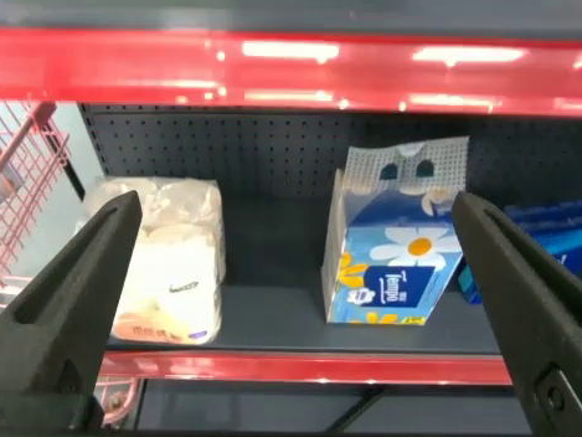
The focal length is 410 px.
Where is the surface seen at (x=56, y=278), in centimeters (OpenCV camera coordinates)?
(-5.2, 1.3, 8.7)

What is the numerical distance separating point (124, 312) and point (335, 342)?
0.907 ft

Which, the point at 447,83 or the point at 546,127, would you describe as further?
the point at 546,127

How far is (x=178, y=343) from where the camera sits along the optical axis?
1.726ft

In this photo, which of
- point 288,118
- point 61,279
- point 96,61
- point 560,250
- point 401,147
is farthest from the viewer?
point 288,118

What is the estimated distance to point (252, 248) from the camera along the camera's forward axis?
648mm

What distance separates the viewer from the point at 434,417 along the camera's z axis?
0.87 metres

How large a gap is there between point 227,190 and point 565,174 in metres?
0.57

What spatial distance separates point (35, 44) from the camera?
21.7cm

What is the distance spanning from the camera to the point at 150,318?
0.49m

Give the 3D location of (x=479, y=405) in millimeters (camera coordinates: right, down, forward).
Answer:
(400, 398, 892)

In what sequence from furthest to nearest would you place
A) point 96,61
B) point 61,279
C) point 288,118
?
point 288,118, point 96,61, point 61,279

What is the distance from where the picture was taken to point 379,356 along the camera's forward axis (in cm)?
54.9

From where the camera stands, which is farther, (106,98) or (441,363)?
(441,363)

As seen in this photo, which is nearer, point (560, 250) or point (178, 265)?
point (178, 265)

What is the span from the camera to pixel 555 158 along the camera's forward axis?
68.2 cm

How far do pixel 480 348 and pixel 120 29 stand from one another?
22.08 inches

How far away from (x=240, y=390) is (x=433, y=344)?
48.4cm

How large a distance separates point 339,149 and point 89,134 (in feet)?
1.32

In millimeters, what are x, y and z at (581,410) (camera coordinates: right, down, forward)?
(52, 34, 76)

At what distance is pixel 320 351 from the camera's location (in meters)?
0.55

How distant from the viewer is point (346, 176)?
44.1 centimetres

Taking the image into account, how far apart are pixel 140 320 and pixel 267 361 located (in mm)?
172
